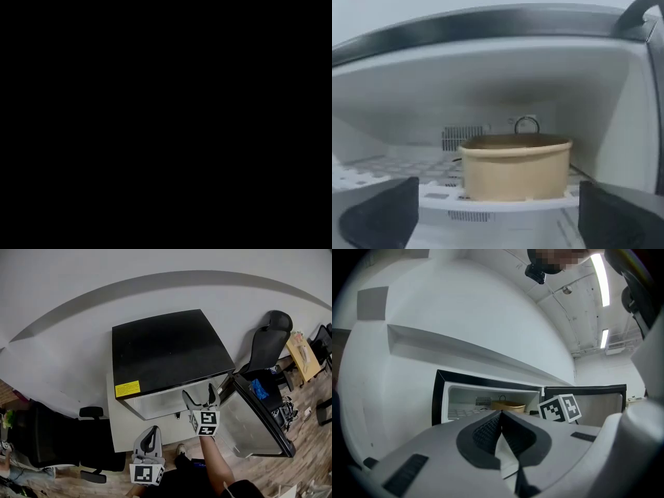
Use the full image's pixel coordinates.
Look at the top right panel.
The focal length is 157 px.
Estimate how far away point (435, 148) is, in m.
0.292
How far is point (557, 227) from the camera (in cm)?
24.9
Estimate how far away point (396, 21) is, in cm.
41.4
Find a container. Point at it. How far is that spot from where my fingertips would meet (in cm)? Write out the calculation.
Where the fingertips would meet: at (490, 183), depth ≈ 10.7 cm
Container: at (515, 167), depth ≈ 11.6 cm
Ahead = object depth − fingertip depth = 11.6 − 10.7 = 0.9 cm
Right of the fingertips ≈ 1.9 cm
Down from the fingertips ≈ -0.9 cm
Straight-line distance = √(ahead² + right² + down²) = √(0.9² + 1.9² + (-0.9)²) = 2.3 cm
